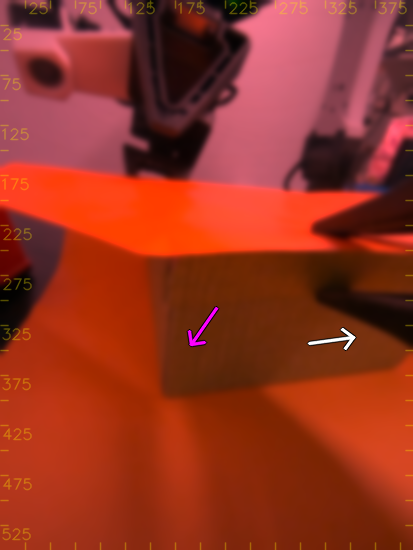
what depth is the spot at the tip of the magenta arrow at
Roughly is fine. Roughly 3in from the viewpoint.
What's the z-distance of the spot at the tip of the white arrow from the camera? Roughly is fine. That's 4in.
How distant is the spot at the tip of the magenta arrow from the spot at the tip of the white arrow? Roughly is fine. I'd say 3in.
